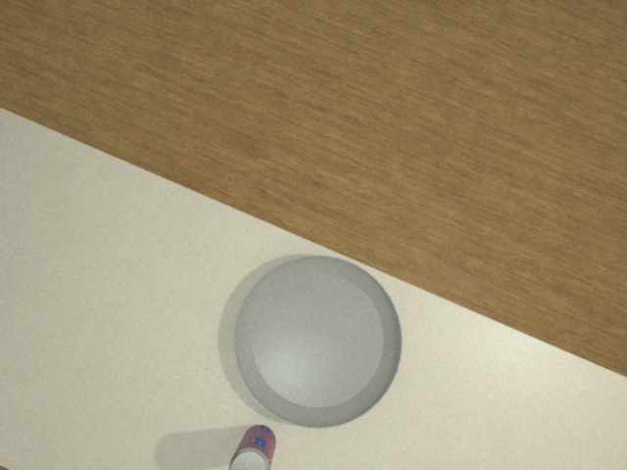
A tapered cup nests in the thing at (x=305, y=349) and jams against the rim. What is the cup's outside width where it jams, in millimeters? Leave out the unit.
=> 263
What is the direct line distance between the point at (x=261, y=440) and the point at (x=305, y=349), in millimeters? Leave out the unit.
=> 154
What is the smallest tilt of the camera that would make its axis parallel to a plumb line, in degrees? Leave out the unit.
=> 10
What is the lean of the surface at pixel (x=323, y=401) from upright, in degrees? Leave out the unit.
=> 89
